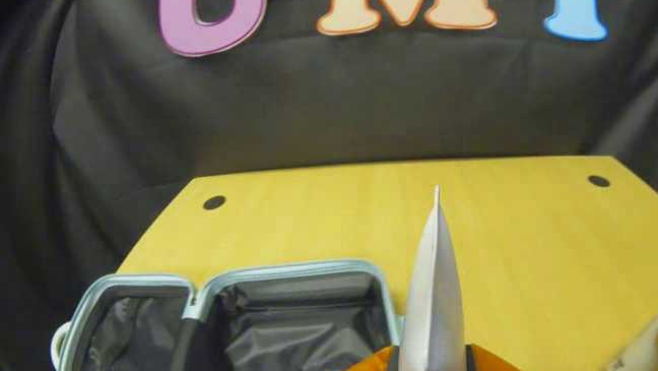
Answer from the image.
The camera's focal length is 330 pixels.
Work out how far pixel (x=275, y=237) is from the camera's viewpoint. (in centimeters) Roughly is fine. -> 54 centimeters
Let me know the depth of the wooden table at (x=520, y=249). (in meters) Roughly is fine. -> 0.40 meters
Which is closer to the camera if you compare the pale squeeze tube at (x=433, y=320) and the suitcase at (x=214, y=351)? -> The pale squeeze tube
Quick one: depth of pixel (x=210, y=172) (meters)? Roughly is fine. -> 0.79 meters
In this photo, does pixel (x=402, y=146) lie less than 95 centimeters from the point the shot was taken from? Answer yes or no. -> Yes
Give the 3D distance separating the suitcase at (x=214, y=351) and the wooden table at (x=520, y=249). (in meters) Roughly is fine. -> 0.44 meters
